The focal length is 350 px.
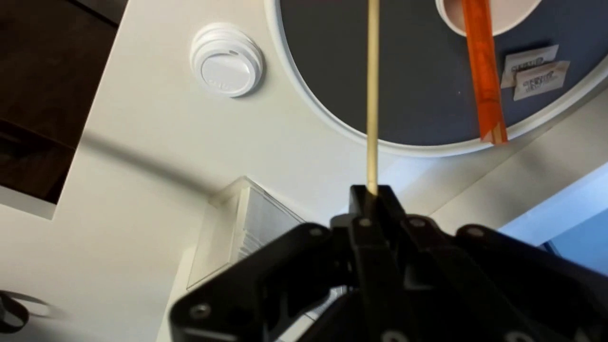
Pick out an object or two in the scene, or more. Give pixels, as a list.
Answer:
- stick (372, 95)

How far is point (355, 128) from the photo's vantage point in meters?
0.51

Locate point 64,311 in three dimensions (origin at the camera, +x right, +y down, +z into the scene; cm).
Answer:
(-62.9, 36.3, 90.7)

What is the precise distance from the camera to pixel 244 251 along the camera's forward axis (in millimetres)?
516

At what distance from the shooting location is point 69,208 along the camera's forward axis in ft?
2.12

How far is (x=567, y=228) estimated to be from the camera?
55.1 cm

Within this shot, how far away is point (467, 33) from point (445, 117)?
0.21 m

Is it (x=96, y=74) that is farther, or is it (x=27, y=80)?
(x=96, y=74)

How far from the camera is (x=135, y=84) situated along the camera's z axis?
48.3 cm

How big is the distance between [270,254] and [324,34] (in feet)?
1.22

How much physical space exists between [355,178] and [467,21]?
34.3cm

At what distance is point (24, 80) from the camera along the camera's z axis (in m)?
0.85

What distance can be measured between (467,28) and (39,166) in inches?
32.70

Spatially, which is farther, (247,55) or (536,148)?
(536,148)

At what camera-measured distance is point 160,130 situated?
53.6 cm

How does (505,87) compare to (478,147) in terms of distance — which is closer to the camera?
(505,87)

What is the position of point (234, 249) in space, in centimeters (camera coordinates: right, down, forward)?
(-10.6, 11.4, 51.4)

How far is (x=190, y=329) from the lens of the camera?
0.257 feet
